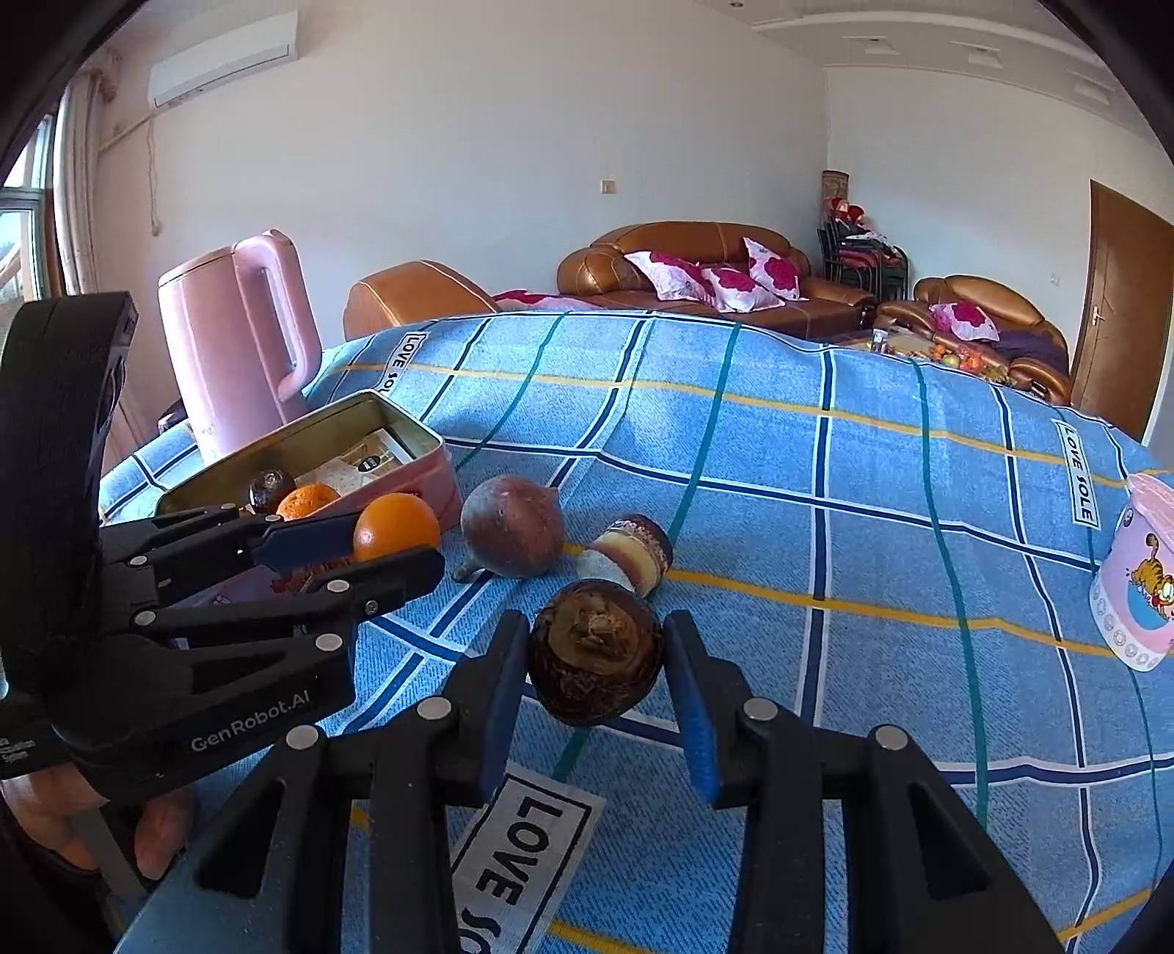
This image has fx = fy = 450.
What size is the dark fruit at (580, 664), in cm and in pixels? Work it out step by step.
Actual size: about 3.8 cm
Edge pixels: (542, 703), (644, 601)
Apparent size = sqrt((644 - 542)^2 + (703 - 601)^2) = 144 px
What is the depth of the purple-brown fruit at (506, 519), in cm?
19.4
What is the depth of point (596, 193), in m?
2.188
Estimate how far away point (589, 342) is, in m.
0.356
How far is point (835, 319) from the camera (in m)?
2.345
